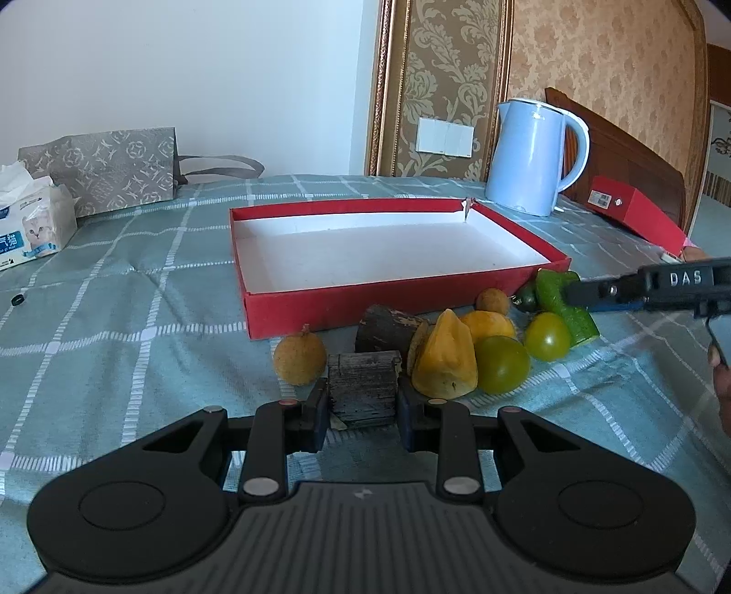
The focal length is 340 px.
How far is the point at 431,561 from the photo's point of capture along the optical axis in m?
0.042

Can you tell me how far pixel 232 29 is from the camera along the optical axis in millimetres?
550

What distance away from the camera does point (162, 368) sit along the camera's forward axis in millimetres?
181

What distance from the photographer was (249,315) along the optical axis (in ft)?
0.652

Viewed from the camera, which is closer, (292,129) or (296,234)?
(296,234)

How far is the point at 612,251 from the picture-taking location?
1.582 ft

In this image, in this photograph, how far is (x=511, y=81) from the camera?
2.688 ft

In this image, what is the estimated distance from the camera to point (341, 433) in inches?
6.13

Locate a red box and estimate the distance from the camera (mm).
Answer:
[635,210], 612 mm

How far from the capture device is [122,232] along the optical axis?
355 mm

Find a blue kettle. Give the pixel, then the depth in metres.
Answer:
(532, 156), 0.567 metres

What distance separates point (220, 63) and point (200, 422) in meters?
0.820

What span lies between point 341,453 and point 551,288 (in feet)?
0.652

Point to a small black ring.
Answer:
(17,300)

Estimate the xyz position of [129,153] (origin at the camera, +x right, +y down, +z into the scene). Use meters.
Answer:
(-0.350, -0.229, 0.392)

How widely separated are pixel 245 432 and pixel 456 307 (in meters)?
0.214

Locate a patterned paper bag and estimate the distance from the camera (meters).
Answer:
(110, 169), 0.384 meters

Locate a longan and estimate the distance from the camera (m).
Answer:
[299,359], 0.179 m

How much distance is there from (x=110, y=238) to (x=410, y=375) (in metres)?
0.399

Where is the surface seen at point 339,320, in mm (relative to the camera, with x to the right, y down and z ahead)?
(-15, 10, 227)

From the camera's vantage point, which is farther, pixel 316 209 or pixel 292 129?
pixel 292 129

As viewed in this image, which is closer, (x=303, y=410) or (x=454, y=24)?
(x=303, y=410)

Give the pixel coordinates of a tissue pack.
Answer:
(32, 224)
